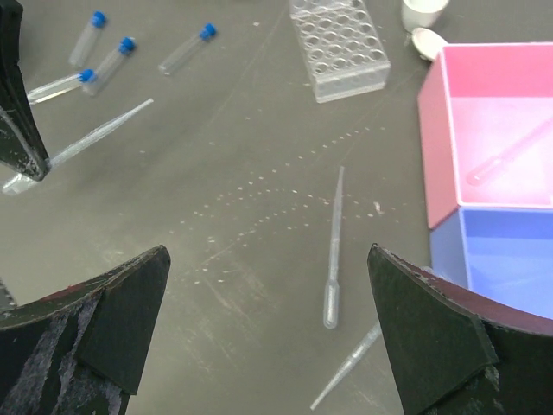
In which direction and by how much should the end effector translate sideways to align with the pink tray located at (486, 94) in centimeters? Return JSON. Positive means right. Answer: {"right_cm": 21.9}
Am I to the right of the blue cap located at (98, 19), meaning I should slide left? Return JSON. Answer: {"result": true}
